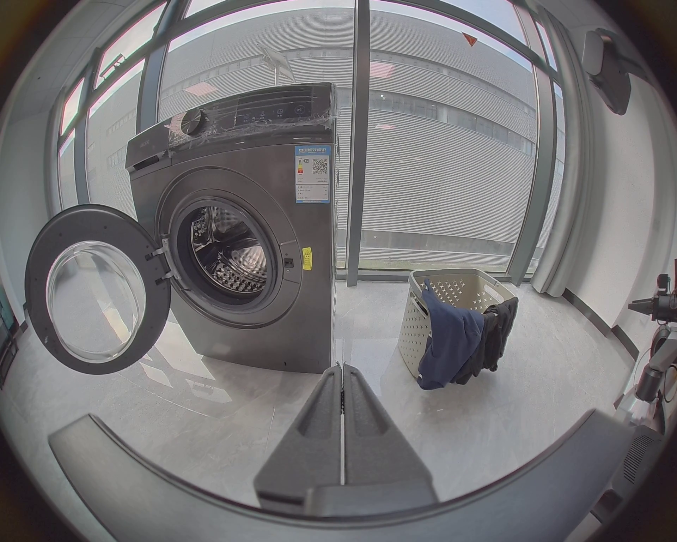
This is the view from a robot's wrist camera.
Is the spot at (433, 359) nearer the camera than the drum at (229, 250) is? yes
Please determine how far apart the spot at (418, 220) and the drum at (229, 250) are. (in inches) 44.2 inches
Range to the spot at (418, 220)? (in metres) 1.148 metres
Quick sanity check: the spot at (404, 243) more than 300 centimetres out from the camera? no
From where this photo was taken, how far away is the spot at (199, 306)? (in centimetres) 50.3 centimetres
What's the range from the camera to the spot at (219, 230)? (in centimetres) 67.8 centimetres
